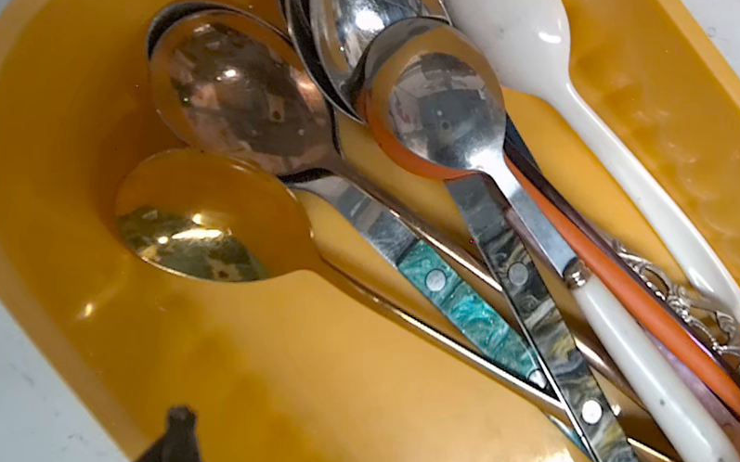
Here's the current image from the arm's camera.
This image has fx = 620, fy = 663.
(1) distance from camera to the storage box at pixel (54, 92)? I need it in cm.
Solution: 16.2 cm
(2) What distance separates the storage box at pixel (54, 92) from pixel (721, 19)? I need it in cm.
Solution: 22.7 cm
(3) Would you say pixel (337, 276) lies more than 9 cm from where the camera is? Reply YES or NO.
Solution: YES
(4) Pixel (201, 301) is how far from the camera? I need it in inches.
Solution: 8.2 in
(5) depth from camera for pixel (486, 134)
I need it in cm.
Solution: 18.7 cm
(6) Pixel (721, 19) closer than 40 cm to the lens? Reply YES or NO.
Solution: YES
